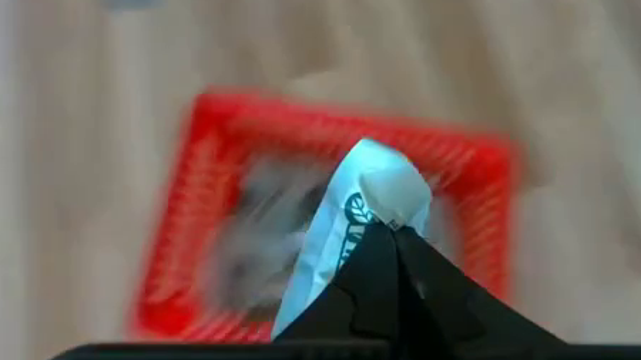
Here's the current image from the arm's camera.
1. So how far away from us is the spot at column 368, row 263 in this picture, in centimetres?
8.4
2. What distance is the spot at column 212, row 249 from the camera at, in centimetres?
23.6
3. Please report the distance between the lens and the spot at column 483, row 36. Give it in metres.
0.283
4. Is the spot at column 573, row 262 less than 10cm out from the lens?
No
